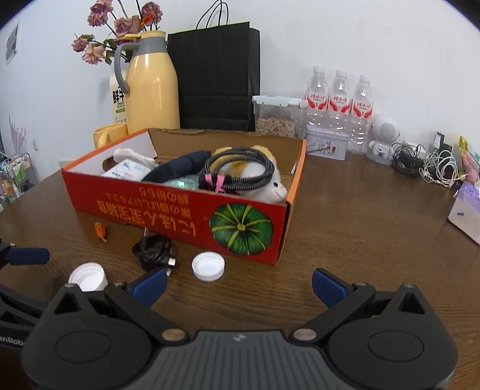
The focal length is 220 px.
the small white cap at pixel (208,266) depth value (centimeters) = 20
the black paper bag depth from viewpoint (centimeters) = 49
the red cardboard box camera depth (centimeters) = 21
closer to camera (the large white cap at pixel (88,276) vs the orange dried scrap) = large white cap
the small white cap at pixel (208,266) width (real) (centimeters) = 3
